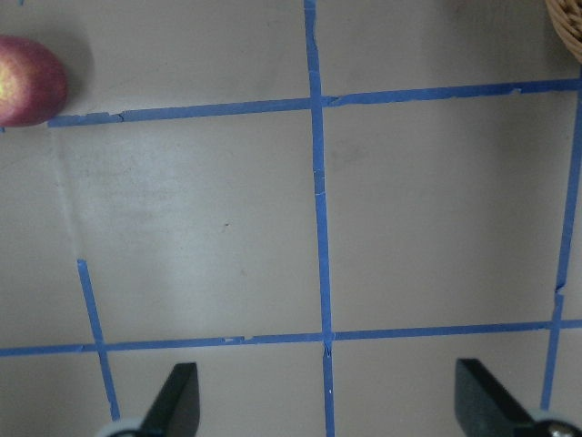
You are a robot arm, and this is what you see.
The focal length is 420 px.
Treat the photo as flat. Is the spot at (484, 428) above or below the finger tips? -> below
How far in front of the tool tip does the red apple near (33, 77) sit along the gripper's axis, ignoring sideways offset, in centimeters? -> approximately 18.5 centimeters
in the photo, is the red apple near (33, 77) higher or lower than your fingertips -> higher
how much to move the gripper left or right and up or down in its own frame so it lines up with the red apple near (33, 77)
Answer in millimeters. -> 215 millimeters left and 148 millimeters up
